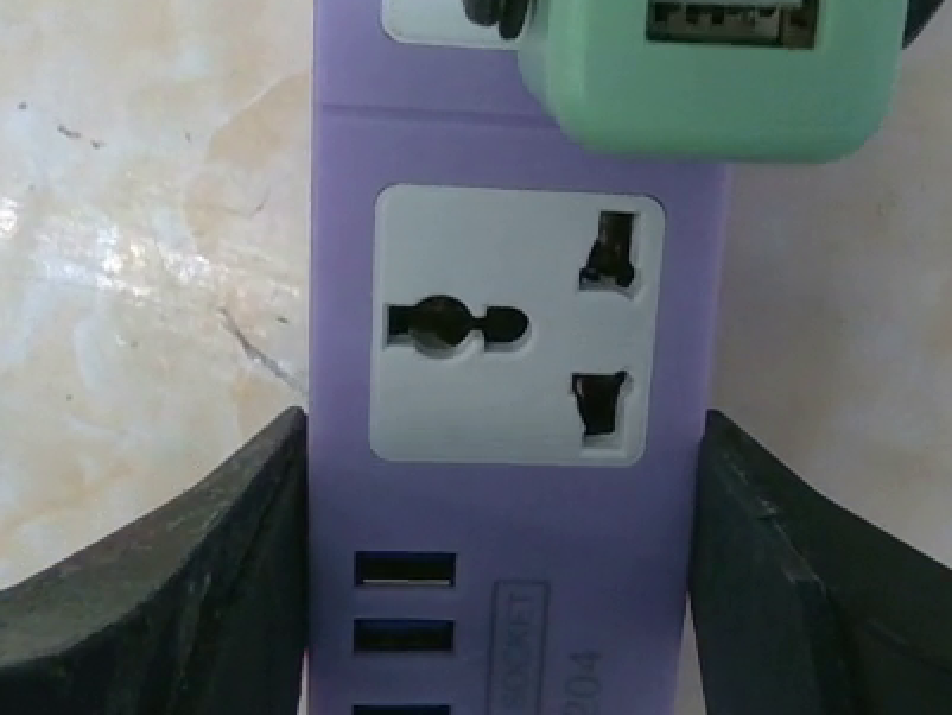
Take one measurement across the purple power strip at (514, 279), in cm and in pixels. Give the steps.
Physical size ~ 4.4 cm
Edges: (314, 277), (715, 282)
Apparent size = sqrt((715 - 314)**2 + (282 - 277)**2) = 401 px
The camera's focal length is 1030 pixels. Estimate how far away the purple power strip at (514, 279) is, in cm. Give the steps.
Distance = focal length * physical size / apparent size = 1030 * 4.4 / 401 = 11.3 cm
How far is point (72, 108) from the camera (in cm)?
14.6
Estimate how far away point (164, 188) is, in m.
0.15
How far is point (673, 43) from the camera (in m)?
0.07
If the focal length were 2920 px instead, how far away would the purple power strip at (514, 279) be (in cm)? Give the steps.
Distance = focal length * physical size / apparent size = 2920 * 4.4 / 401 = 32.0 cm
